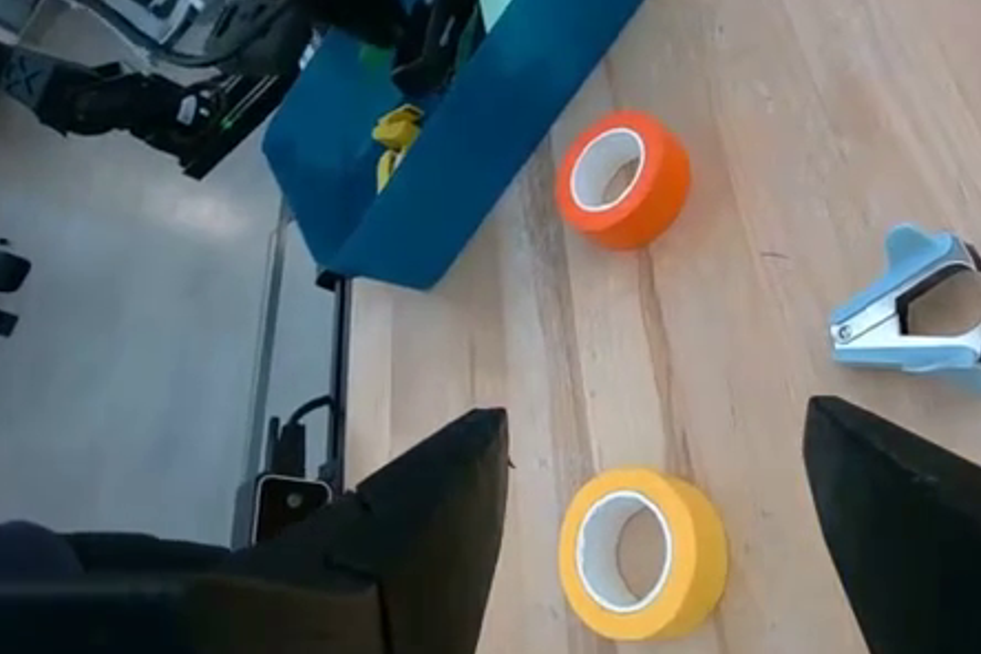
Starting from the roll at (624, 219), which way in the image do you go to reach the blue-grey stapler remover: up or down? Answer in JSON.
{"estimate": "down"}
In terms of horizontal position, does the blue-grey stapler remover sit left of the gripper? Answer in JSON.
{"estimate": false}
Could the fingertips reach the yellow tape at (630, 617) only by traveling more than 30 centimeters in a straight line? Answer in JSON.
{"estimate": false}
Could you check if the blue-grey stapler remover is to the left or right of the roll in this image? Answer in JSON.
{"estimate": "right"}
